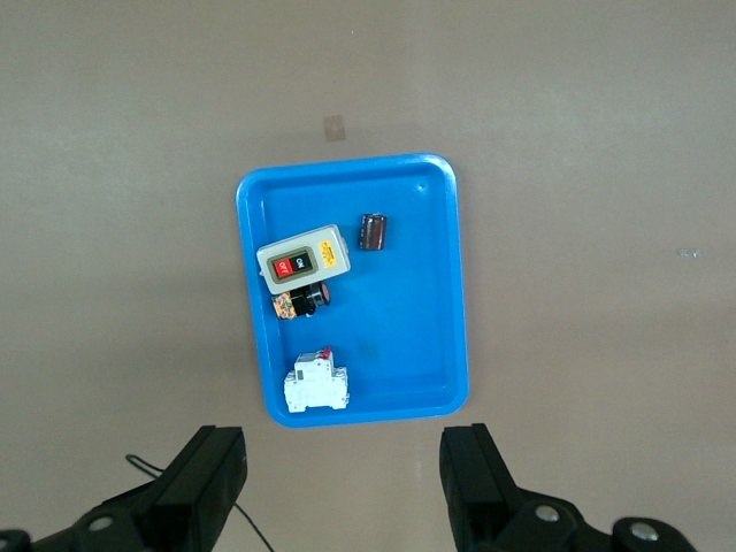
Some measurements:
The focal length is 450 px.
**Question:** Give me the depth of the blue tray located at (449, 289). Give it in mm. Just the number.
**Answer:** 558

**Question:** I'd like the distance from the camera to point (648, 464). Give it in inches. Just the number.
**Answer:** 24.5

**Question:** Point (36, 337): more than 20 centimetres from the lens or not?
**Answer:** Yes.

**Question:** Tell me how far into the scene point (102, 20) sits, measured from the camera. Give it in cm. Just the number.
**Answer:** 52.3

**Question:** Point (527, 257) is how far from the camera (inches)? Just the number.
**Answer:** 22.4

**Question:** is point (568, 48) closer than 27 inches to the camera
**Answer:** Yes.

